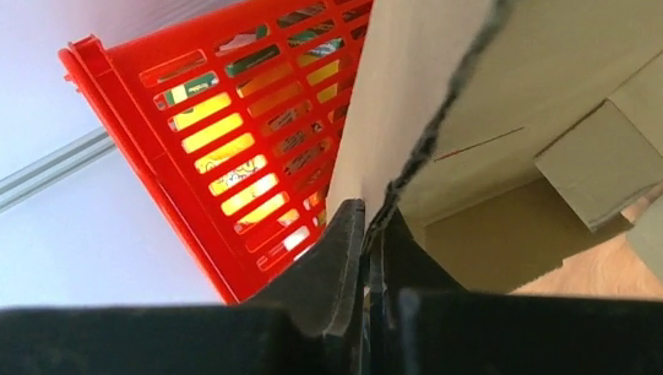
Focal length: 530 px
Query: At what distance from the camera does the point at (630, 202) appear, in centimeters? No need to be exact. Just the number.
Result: 28
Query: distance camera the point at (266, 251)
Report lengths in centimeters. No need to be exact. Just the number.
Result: 37
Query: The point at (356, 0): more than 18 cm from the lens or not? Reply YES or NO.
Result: YES.
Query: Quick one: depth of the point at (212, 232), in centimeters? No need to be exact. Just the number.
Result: 34
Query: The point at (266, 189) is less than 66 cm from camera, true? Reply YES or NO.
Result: YES.
